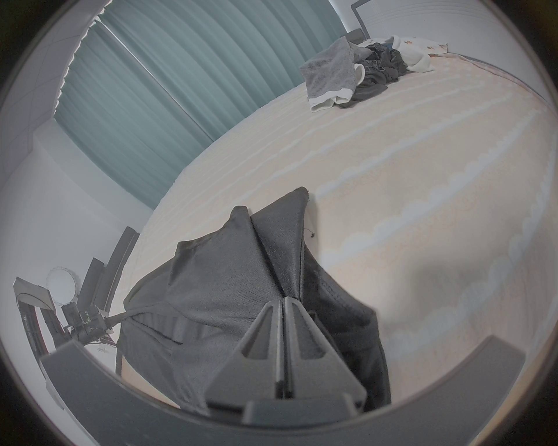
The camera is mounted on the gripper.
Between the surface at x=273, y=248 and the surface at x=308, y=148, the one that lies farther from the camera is the surface at x=308, y=148.
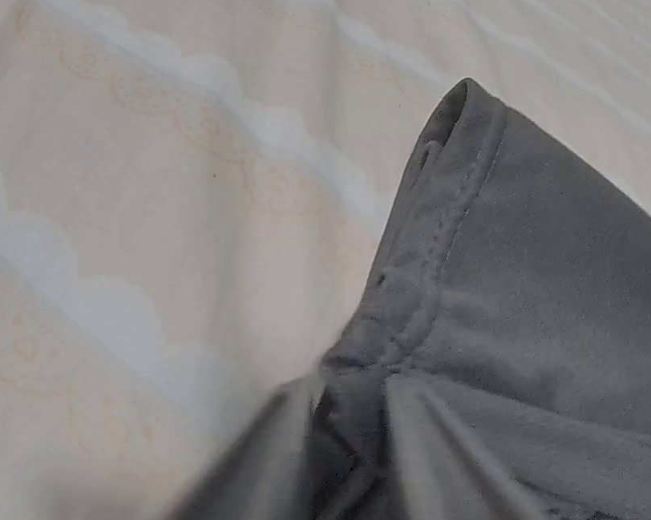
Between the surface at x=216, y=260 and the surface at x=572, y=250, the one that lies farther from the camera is the surface at x=572, y=250.
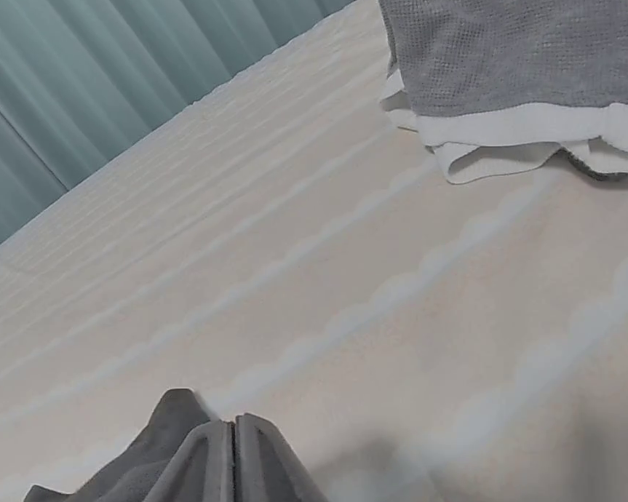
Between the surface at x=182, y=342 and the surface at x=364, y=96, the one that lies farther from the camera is the surface at x=364, y=96.
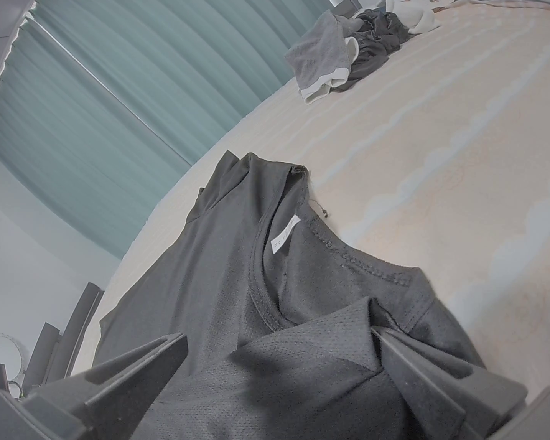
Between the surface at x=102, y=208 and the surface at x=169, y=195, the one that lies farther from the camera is the surface at x=102, y=208.
